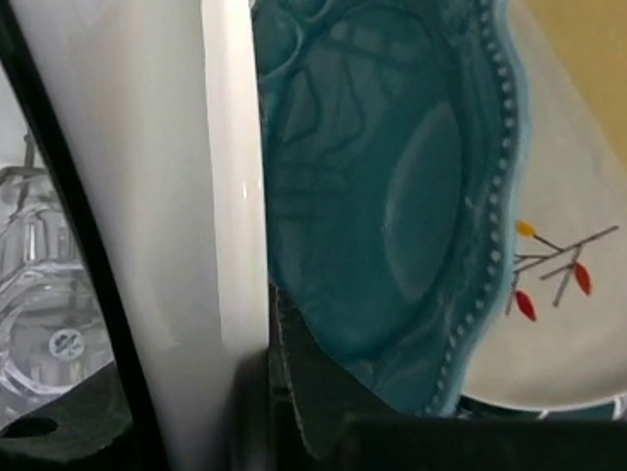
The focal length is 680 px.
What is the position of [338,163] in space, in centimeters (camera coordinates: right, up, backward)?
(0.9, 2.9, -27.2)

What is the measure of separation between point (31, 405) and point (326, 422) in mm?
213

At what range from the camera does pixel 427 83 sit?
0.219 metres

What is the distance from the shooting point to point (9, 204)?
0.307 m

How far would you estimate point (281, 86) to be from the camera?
0.309 metres

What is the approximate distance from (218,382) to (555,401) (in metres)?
0.227

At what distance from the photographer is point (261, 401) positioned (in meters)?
0.108

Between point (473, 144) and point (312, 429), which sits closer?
point (312, 429)

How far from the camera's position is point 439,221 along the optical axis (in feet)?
0.690

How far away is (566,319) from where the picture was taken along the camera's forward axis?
0.946 ft

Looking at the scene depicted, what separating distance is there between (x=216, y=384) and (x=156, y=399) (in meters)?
0.018

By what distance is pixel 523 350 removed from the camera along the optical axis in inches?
11.82

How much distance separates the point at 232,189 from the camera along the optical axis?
100mm

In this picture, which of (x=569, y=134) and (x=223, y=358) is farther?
(x=569, y=134)

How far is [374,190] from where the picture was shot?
0.813 feet

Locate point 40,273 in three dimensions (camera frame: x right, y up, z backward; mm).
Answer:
(-99, -14, -237)

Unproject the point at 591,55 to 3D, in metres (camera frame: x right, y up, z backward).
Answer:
(0.109, 0.071, -0.271)

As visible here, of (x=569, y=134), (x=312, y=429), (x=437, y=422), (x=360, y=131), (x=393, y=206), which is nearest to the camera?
(x=437, y=422)

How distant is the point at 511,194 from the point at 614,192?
0.123 meters

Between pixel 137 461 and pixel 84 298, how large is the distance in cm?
19.1

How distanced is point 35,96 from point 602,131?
26.1 centimetres

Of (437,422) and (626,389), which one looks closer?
(437,422)

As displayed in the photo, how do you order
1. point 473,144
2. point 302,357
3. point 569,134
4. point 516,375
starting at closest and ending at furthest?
point 302,357 < point 473,144 < point 569,134 < point 516,375
